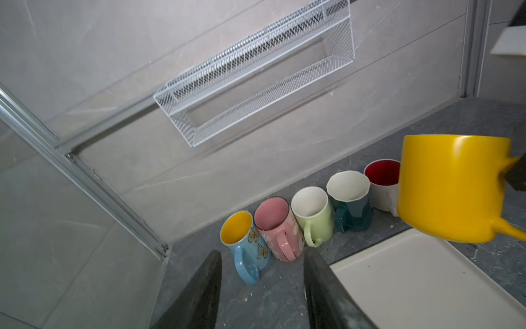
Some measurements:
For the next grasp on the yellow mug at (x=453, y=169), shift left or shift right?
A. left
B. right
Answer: B
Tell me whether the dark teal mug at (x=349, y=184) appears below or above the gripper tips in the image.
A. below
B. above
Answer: B
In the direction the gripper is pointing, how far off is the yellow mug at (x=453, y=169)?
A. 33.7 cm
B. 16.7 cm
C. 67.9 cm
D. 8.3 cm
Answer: D
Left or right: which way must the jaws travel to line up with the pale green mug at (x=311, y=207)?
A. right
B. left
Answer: A
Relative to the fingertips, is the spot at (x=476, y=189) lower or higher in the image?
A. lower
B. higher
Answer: B
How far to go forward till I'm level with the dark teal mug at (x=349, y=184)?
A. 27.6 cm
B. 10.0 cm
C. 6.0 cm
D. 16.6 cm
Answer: A
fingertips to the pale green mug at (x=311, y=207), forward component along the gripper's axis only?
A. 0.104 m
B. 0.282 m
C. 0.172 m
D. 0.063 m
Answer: B
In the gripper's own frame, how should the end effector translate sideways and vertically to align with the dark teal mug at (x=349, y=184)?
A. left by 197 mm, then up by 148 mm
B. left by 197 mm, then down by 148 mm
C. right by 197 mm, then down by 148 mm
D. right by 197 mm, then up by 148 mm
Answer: C
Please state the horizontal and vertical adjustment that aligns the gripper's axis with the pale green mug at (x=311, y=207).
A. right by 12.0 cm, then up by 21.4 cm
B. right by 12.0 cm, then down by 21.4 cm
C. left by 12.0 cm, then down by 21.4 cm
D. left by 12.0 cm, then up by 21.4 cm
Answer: B
